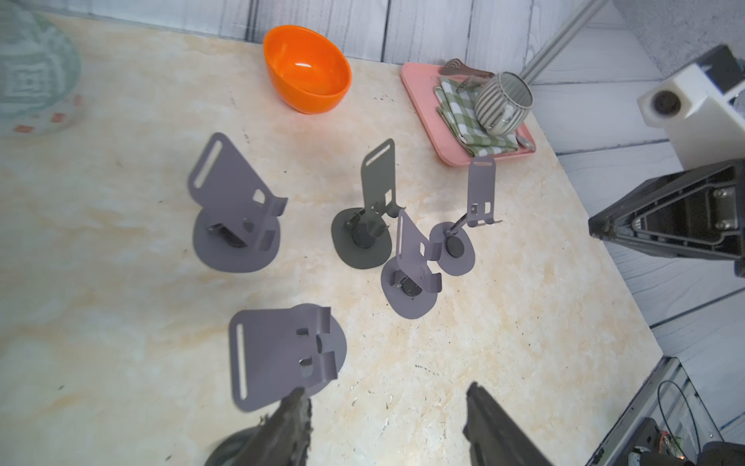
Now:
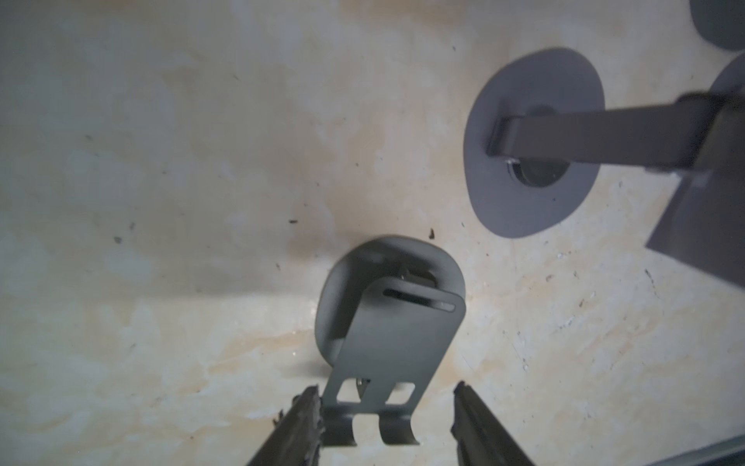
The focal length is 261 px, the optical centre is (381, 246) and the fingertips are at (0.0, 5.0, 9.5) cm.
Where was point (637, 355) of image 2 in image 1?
[457, 417]
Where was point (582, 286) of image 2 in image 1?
[380, 396]
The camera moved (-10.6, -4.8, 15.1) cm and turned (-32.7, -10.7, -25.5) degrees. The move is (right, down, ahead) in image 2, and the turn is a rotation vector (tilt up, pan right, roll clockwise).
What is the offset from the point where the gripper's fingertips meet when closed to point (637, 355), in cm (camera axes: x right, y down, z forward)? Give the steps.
In image 1: (457, 417)
Lens distortion: small
Corrected for the turn = (457, 417) rotated by (32.7, 10.7, 25.5) degrees = (451, 278)
Parallax in x = 451 - 637 = -186 px
Pixels from centre = 451 - 381 = 70 px
Depth = (focal length * move right - pixels from centre * move ahead) / parallax = (261 * (-10.6) - 70 * 15.1) / (-186) = (-2766.6 - 1057) / (-186) = -3823.6 / (-186) = 20.6 cm
Right of the camera: about 20.3 cm
Down from the camera: about 8.0 cm
Offset = (right, down, depth) - fingertips = (20.3, 8.0, 20.6) - (0.0, 5.0, 9.5) = (20.3, 3.0, 11.1) cm
If I closed now, would that point be between the fingertips? no
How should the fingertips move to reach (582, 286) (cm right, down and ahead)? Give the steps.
In image 1: (380, 396)
Lens distortion: small
Corrected for the turn = (380, 396) rotated by (32.7, 10.7, 25.5) degrees = (400, 235)
Parallax in x = 400 - 582 = -182 px
Pixels from centre = 400 - 381 = 19 px
Depth = (focal length * move right - pixels from centre * move ahead) / parallax = (261 * (-10.6) - 19 * 15.1) / (-182) = (-2766.6 - 286.9) / (-182) = -3053.5 / (-182) = 16.8 cm
Right of the camera: about 12.9 cm
Down from the camera: about 2.3 cm
Offset = (right, down, depth) - fingertips = (12.9, 2.3, 16.8) - (0.0, 5.0, 9.5) = (12.9, -2.7, 7.3) cm
If I closed now, would that point be between the fingertips? no
